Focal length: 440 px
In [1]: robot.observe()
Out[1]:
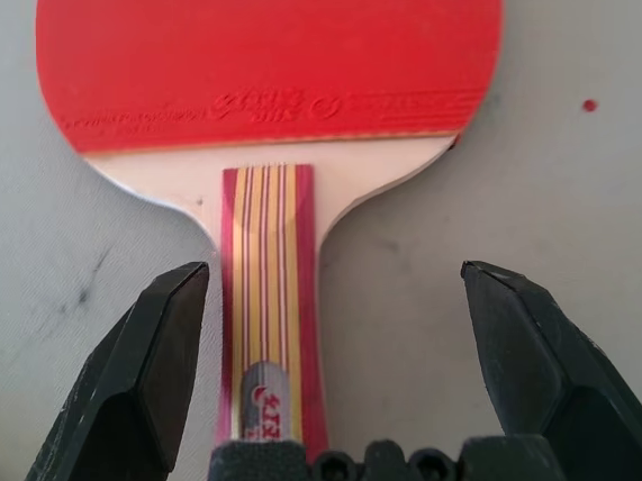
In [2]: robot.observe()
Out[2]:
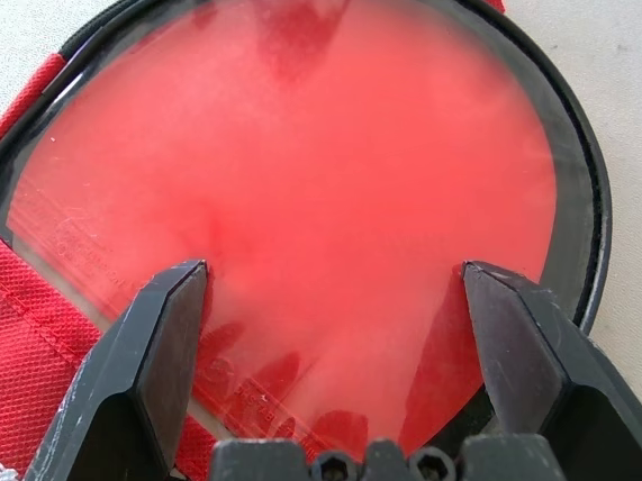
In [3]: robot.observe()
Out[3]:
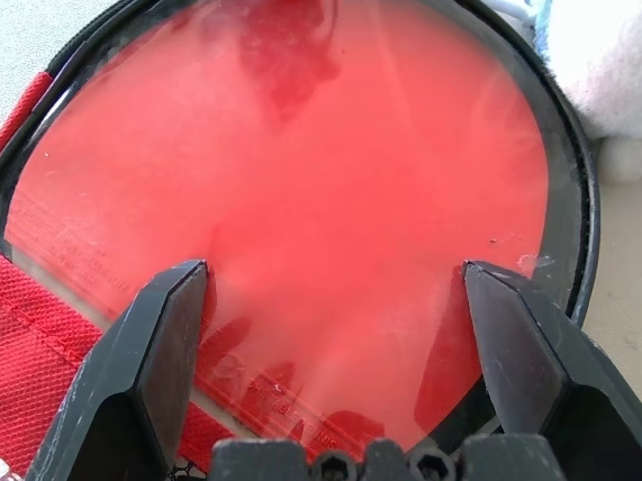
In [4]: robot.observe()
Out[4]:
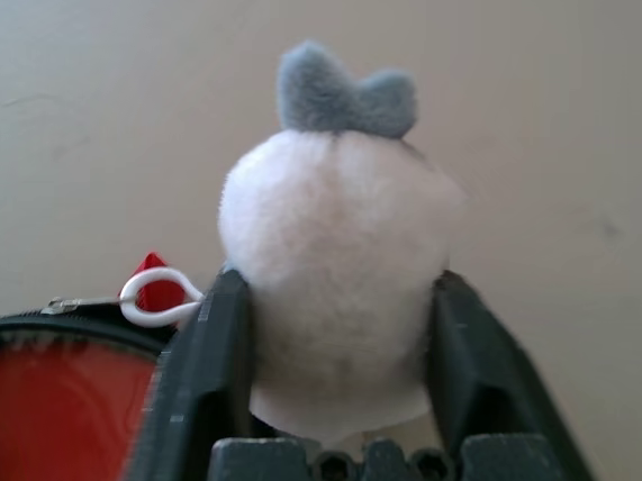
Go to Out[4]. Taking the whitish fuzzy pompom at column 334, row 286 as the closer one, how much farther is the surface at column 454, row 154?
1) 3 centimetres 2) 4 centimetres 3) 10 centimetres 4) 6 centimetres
3
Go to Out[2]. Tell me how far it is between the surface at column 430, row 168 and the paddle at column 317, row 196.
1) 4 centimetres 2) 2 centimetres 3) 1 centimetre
1
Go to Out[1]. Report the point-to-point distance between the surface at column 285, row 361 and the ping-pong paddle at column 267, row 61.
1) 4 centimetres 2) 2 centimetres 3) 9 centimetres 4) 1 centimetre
3
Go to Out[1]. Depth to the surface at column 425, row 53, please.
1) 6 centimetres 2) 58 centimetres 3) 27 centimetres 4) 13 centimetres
4
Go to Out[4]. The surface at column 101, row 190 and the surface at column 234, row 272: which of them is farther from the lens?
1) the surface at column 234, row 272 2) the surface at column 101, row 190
2
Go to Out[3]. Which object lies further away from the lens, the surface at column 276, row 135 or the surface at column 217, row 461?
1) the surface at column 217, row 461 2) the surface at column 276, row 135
2
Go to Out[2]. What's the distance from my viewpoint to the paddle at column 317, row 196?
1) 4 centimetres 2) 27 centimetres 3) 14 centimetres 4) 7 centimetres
3
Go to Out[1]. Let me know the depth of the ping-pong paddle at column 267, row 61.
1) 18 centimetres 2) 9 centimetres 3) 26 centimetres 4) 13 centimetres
4
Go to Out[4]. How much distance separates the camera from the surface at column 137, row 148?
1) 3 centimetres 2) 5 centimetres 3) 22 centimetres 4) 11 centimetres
3
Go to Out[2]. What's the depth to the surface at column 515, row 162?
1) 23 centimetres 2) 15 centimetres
2
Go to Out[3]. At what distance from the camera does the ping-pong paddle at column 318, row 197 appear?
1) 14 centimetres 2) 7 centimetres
1
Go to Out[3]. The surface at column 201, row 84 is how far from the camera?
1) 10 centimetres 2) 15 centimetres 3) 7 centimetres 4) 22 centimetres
2
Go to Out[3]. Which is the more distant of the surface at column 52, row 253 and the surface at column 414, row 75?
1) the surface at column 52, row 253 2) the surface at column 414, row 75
2
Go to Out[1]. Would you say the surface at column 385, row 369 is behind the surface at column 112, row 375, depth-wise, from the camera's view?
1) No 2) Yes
2
